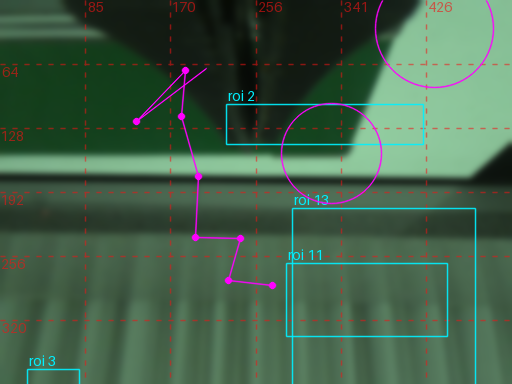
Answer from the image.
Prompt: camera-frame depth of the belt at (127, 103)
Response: 32.7 cm

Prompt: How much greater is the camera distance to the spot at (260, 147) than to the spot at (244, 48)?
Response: 28.8 cm

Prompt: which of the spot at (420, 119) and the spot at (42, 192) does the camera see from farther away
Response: The spot at (42, 192)

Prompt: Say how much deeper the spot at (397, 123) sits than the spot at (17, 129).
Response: 10.5 cm

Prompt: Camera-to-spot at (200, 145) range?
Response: 38.6 cm

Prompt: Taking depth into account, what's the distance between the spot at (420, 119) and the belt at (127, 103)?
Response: 32.8 cm

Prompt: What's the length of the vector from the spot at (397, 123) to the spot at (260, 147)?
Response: 18.6 cm

